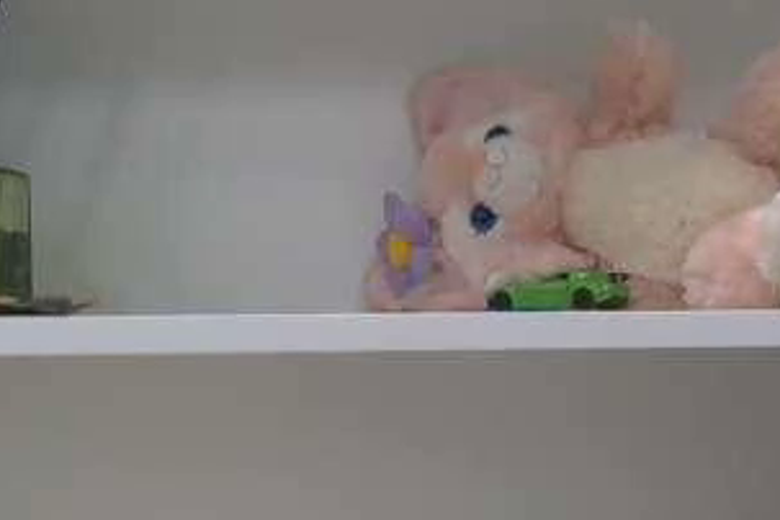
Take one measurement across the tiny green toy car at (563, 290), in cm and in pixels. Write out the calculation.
Actual span: about 7.4 cm
Opposite edges: (498, 290), (629, 290)
Span in the image = 629 - 498 = 131 px
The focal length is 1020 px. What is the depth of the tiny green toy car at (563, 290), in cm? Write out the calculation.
Distance from the camera = focal length * actual span / span in the image = 1020 * 7.4 / 131 = 57.6 cm
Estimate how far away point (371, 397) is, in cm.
72.3
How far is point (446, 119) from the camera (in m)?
0.68
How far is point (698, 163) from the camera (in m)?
0.60
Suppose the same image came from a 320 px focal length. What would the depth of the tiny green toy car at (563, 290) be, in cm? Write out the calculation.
Distance from the camera = focal length * actual span / span in the image = 320 * 7.4 / 131 = 18.1 cm
